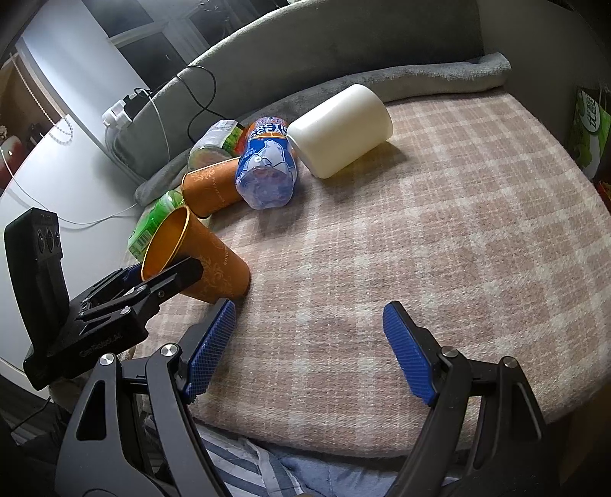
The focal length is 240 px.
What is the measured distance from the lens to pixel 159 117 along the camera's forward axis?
372 mm

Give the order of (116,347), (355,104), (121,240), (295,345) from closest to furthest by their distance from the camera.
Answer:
(116,347)
(295,345)
(355,104)
(121,240)

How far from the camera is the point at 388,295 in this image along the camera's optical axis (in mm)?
158

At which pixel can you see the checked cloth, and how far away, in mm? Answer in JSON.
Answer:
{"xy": [439, 214], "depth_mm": 172}

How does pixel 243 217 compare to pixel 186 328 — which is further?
pixel 243 217

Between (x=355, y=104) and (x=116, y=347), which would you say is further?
(x=355, y=104)

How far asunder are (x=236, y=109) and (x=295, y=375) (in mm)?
427

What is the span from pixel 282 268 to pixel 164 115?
17.01 inches

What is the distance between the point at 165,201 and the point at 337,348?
0.30 m

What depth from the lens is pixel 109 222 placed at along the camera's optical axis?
471mm

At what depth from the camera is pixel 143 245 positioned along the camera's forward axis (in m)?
0.30

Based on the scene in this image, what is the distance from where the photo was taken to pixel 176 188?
0.47m

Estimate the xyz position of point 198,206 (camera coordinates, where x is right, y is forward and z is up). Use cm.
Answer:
(-14.1, 28.4, 4.6)

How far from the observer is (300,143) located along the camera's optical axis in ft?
0.70

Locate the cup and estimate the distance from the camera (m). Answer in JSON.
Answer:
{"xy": [202, 260], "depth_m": 0.169}

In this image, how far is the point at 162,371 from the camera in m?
0.06

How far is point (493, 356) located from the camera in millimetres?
100

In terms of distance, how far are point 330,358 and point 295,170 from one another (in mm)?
185

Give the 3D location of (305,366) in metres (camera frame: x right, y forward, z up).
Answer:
(-0.001, 0.155, -0.091)
